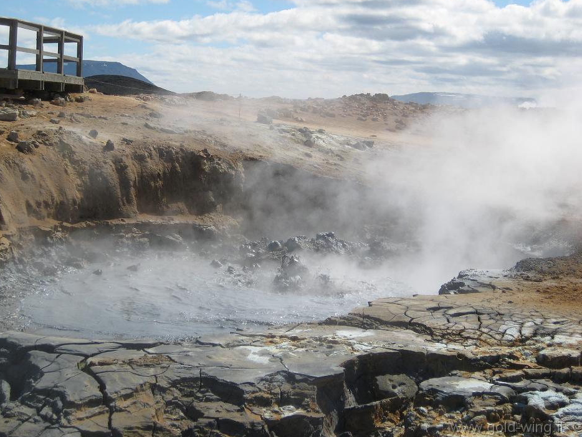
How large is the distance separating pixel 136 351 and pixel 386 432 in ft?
6.33

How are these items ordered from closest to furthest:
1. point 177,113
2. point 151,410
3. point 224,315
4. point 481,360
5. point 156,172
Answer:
point 151,410, point 481,360, point 224,315, point 156,172, point 177,113

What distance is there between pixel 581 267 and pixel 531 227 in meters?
1.94

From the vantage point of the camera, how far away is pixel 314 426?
4146mm

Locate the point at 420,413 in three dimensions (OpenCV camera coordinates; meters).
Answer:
(0.89, 1.34, 4.28)

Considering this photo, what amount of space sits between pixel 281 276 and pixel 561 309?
11.2 ft

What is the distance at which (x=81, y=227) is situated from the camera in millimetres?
8452

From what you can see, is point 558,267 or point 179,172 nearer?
point 558,267

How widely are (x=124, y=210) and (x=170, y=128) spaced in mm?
2166

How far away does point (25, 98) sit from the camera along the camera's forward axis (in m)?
10.7

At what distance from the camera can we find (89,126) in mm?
9815

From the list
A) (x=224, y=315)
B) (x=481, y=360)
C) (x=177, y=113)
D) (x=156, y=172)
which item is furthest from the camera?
(x=177, y=113)

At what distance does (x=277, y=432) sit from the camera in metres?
4.05

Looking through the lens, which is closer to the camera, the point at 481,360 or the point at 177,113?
the point at 481,360

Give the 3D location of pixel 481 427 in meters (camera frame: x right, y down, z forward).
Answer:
(1.23, 1.35, 4.03)

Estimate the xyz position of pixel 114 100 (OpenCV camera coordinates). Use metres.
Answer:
(-3.55, -2.38, 12.47)

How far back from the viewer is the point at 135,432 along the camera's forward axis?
12.6 ft

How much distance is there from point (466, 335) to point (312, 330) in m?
1.31

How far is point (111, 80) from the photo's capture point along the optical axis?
18.1m

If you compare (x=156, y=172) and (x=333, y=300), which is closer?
(x=333, y=300)

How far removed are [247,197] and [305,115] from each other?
31.8ft

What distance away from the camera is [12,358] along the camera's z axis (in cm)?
459

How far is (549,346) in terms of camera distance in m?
5.10
